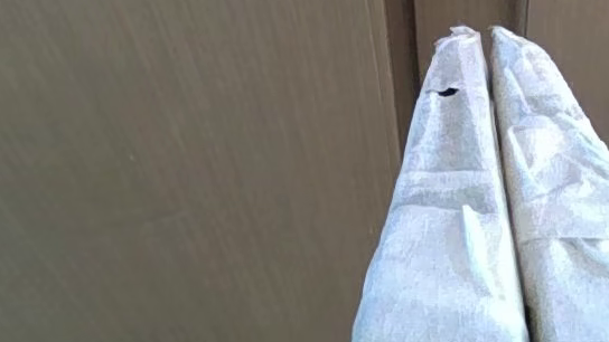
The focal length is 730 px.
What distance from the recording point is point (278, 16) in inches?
12.65

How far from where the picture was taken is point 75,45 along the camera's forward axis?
333mm

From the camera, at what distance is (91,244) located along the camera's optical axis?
17.27 inches

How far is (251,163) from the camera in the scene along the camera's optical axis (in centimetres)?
39.1

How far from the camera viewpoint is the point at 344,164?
1.290 feet

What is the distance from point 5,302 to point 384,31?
295 mm

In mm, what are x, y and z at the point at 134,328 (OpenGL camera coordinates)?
(-106, -100, -508)

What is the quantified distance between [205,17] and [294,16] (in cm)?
3.8

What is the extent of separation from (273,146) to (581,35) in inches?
7.21

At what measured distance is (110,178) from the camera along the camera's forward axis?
0.40 metres

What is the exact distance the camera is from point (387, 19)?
32.9 centimetres

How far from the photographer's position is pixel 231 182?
15.86 inches

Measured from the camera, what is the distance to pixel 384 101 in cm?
35.9

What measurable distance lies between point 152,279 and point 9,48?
181mm

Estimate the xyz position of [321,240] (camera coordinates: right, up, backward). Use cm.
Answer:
(1.1, -4.1, -44.2)

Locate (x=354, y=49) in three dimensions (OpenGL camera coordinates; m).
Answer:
(0.023, 0.056, -0.335)
